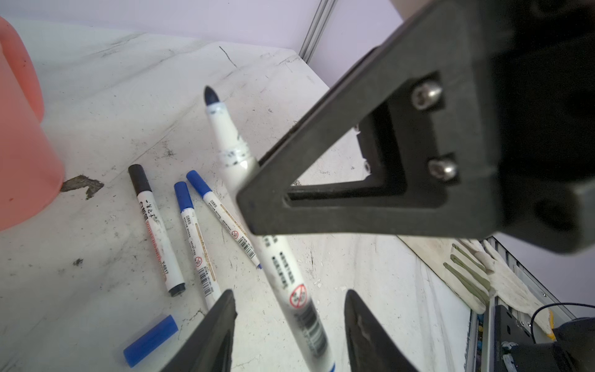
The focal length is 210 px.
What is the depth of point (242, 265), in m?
0.232
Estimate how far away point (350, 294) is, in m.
0.090
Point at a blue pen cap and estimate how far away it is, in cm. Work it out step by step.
Pixel: (184, 202)
Edges: (179, 182), (186, 208)
Span in the image = √((186 − 179)² + (208 − 182)²) = 27 px
Physical span ≈ 3.2 cm
Distance from the camera = focal length × physical span ÷ span in the image = 210 × 3.2 ÷ 27 = 24.9 cm
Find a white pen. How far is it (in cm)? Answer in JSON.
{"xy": [238, 161], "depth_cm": 7.4}
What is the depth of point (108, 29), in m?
0.342
